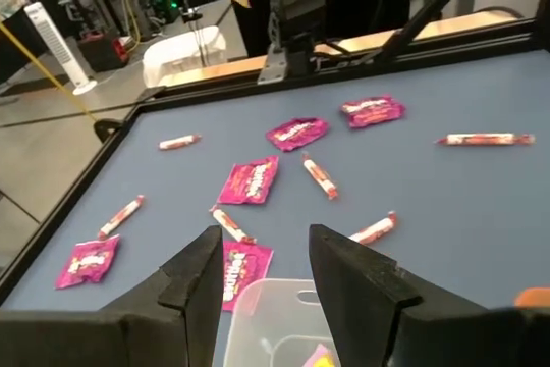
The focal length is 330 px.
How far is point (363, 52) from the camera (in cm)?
60.4
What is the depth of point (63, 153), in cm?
279.3
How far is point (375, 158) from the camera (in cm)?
42.5
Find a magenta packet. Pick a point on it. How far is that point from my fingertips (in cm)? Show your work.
Where the fingertips would meet: at (264, 244), depth ≈ 11.0 cm
Magenta packet: at (299, 132), depth ≈ 51.1 cm
Ahead = object depth - fingertip depth = 51.1 - 11.0 = 40.1 cm
Right of the fingertips ≈ 9.2 cm
Down from the fingertips ≈ -10.3 cm
Total distance = sqrt(ahead^2 + right^2 + down^2) = sqrt(40.1^2 + 9.2^2 + (-10.3)^2) = 42.4 cm
